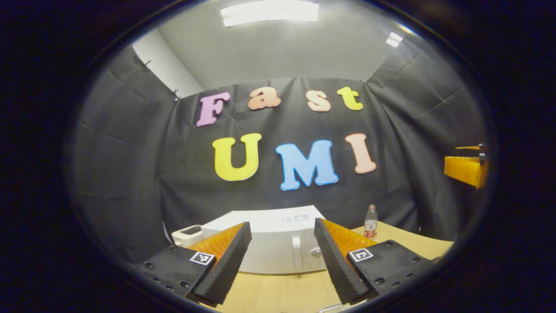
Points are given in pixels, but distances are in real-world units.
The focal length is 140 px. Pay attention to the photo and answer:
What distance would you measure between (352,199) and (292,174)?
43.9cm

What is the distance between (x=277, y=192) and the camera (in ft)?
2.690

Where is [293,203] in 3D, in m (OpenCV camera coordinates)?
(0.088, 0.303, 0.802)

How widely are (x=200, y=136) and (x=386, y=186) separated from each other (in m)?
1.455

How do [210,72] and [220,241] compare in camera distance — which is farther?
[210,72]

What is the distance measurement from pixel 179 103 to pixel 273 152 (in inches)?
45.76

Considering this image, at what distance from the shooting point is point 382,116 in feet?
2.885

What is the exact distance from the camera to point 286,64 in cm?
200.6

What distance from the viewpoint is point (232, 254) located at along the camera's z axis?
0.256ft

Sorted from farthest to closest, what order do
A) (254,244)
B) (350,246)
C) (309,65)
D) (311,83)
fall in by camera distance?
(309,65), (311,83), (254,244), (350,246)

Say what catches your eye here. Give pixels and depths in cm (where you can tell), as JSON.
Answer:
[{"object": "round knob", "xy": [318, 251]}, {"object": "table", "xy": [278, 291]}, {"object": "bottle", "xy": [370, 222], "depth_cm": 47.6}, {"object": "microwave oven", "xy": [278, 248], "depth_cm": 34.9}, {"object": "small white appliance", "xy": [187, 234], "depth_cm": 45.1}, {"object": "vertical handle", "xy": [296, 254], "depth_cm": 34.1}]

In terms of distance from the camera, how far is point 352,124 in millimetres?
916

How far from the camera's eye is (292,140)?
89.8cm

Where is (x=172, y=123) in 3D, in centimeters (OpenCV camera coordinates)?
(-96.3, -36.9, 94.0)

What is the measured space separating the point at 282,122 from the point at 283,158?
0.289m

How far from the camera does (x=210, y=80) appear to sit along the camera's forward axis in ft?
7.475

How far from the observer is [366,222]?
495 millimetres

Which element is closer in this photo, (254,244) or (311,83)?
(254,244)
